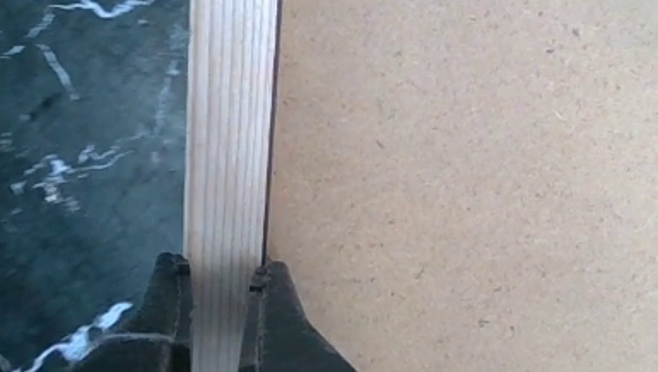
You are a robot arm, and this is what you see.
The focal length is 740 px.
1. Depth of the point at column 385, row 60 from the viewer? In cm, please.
approximately 17.4 cm
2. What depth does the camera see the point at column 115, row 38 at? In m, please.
approximately 0.184 m
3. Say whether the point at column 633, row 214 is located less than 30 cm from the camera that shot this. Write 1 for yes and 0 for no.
1
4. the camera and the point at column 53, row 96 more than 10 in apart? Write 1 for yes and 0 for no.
0
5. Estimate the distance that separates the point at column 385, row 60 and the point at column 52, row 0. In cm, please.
approximately 8.4 cm
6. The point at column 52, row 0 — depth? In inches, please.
approximately 7.1 in
